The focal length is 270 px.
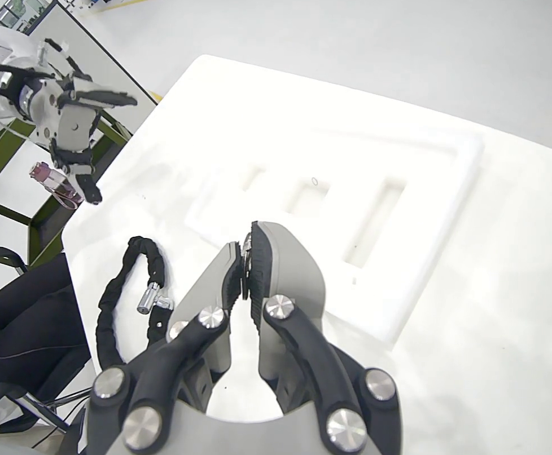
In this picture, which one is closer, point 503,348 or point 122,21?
point 503,348

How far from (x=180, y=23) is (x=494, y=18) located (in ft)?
9.024

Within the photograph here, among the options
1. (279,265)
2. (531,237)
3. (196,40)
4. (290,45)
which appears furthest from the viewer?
(196,40)

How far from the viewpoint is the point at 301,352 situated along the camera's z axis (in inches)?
2.85

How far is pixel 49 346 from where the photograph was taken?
0.589m

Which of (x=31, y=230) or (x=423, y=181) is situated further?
(x=31, y=230)

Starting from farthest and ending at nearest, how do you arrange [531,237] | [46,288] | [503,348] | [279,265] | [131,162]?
1. [46,288]
2. [131,162]
3. [531,237]
4. [503,348]
5. [279,265]

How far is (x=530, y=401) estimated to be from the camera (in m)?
0.190

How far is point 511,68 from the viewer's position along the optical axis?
37.44 inches

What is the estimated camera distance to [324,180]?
12.56 inches

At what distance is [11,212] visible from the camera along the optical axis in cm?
106.9

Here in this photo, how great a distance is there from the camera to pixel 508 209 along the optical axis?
0.249 metres

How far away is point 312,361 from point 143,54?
12.029 ft

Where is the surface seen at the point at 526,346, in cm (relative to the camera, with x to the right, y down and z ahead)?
(19.5, 9.2, 20.5)

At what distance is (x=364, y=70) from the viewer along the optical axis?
4.140 feet

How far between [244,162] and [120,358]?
0.359 m

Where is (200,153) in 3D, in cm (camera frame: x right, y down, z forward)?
(-14.8, -13.9, 50.8)

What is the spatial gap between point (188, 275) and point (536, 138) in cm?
106.7

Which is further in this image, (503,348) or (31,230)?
(31,230)

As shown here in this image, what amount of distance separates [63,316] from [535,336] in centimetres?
84.7

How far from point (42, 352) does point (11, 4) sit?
629.5cm

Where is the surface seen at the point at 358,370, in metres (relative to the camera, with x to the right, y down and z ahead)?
(0.023, 0.041, 0.076)

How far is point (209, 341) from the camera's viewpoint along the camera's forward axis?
7.5 centimetres
